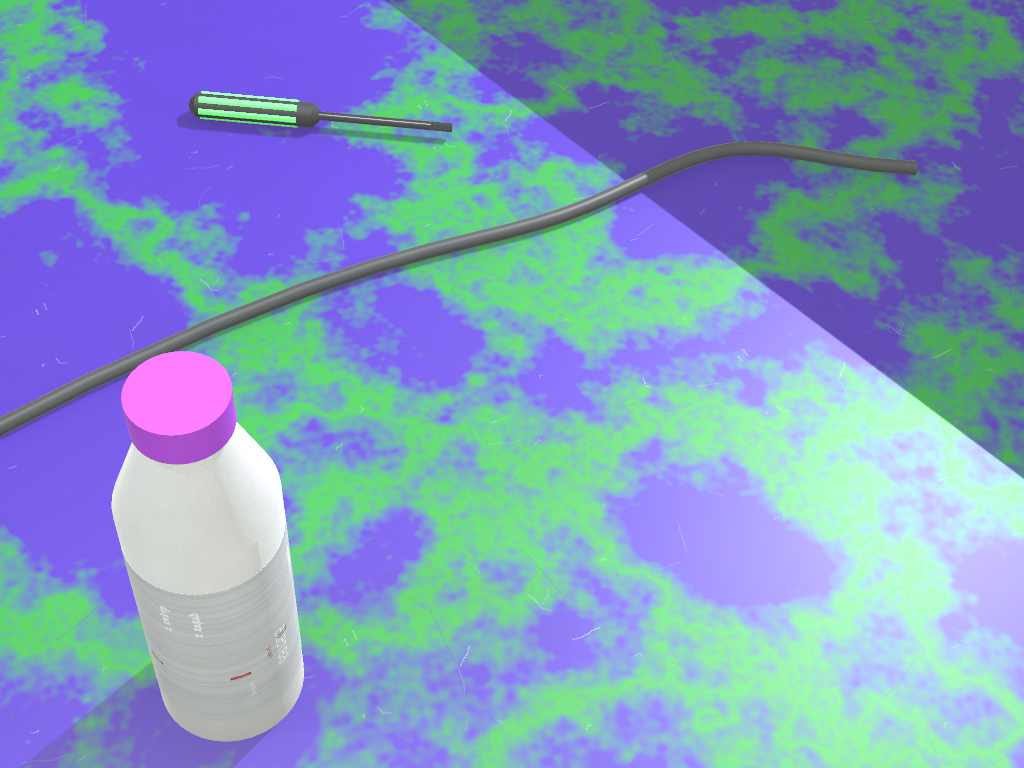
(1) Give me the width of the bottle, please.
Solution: 48 mm
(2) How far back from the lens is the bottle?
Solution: 442 mm
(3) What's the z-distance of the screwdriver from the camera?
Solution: 722 mm
